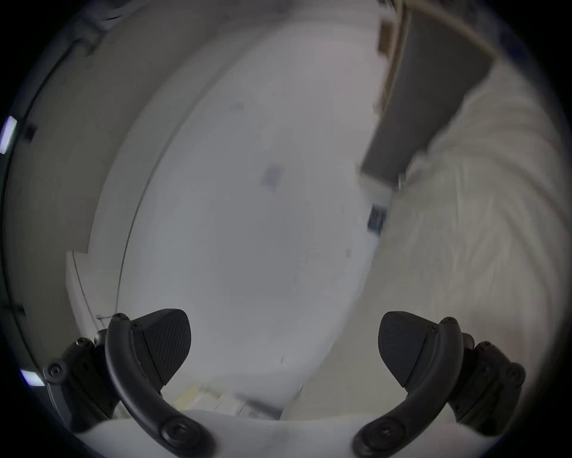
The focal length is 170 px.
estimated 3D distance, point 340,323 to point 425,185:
103 cm
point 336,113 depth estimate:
142 cm
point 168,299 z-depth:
132 cm
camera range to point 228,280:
127 cm
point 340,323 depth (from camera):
107 cm
